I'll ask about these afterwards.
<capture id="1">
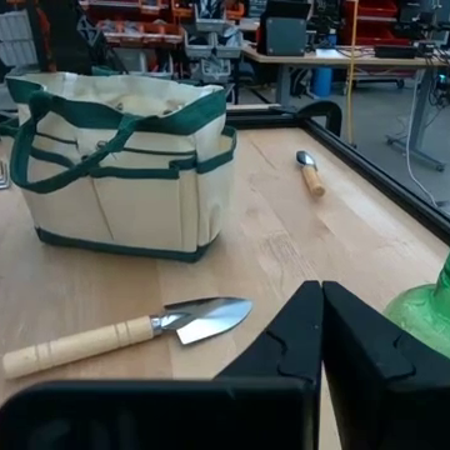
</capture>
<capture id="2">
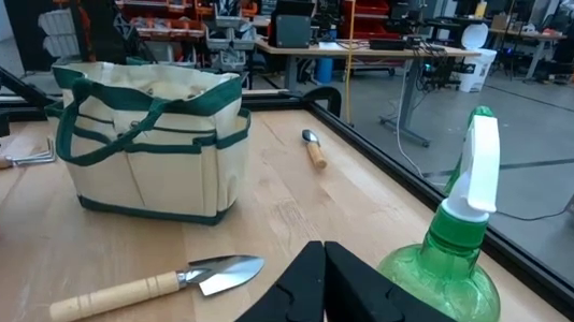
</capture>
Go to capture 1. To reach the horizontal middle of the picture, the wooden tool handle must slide right.
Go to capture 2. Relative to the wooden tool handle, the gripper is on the right.
